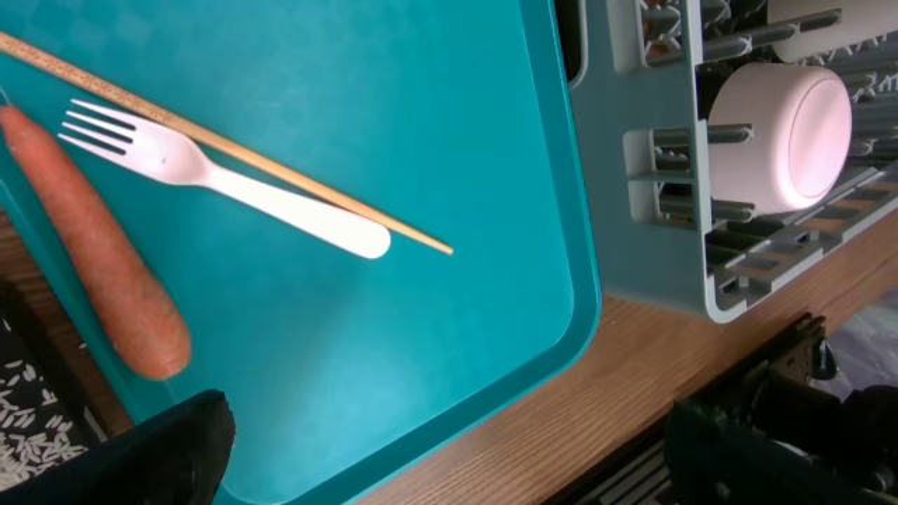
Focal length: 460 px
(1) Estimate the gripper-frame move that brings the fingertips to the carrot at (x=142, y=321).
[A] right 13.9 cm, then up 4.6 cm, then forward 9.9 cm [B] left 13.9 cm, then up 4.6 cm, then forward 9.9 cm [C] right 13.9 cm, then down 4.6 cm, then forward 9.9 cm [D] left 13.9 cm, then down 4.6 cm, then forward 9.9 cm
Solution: D
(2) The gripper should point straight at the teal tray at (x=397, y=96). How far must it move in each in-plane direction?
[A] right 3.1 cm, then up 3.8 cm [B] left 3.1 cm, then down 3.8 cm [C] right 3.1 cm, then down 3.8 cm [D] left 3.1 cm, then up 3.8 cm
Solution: D
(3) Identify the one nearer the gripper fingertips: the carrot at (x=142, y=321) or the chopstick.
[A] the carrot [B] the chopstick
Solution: A
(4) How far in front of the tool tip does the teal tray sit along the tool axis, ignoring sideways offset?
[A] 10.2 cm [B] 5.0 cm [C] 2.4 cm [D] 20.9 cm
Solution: D
